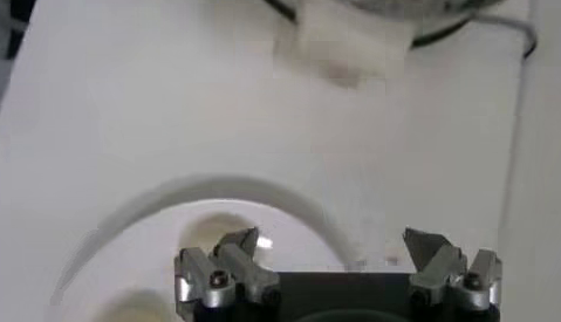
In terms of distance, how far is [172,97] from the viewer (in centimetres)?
41.7

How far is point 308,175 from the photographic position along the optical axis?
0.434 metres

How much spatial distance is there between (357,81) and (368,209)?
151mm

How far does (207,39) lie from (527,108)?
41.7 centimetres

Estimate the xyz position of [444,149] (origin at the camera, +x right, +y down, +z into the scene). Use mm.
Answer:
(205, -15, 461)

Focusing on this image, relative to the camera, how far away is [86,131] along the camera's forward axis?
0.401m

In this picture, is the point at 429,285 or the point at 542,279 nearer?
the point at 429,285

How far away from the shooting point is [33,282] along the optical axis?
1.269 feet

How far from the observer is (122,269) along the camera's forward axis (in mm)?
384

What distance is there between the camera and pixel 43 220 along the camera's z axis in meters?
0.391

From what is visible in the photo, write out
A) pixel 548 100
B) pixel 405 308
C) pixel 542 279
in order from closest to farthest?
pixel 405 308 → pixel 542 279 → pixel 548 100

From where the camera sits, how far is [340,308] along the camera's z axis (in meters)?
0.142

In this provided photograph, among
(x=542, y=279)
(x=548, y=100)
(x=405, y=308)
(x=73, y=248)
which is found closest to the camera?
(x=405, y=308)

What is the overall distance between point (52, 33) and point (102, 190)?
167 mm

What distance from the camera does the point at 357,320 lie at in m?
0.134

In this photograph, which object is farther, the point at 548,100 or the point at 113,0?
the point at 548,100

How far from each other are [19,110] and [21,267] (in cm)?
15.0

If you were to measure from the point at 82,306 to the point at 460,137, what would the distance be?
0.449 m

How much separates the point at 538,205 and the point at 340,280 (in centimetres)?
43.5

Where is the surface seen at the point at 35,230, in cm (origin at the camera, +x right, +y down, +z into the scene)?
(-23.2, 6.5, 38.9)

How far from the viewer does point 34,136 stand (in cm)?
39.4

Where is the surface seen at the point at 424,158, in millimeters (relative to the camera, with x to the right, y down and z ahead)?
(177, -3, 457)

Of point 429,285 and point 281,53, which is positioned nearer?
point 429,285
